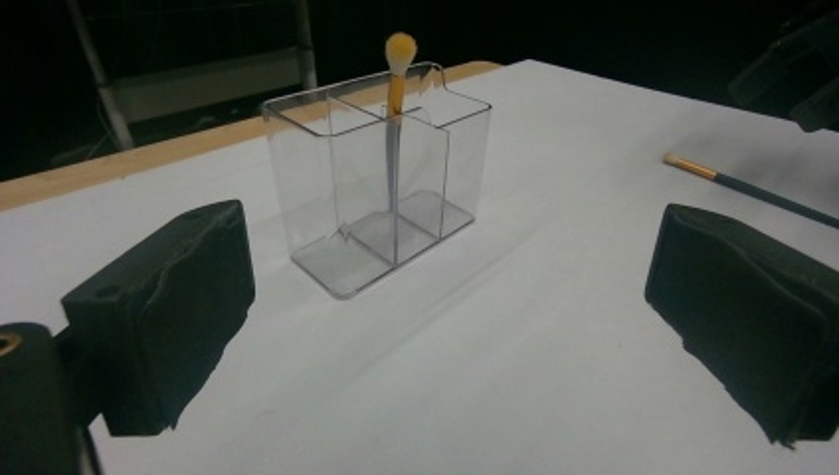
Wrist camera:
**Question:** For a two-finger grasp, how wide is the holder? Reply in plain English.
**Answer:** Around 13 centimeters across.

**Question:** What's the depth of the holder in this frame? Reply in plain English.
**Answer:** The camera is 22 centimeters from the holder.

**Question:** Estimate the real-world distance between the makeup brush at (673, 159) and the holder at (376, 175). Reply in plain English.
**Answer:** I'd say 32 centimeters.

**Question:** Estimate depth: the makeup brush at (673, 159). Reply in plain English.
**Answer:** That's 40 centimeters.

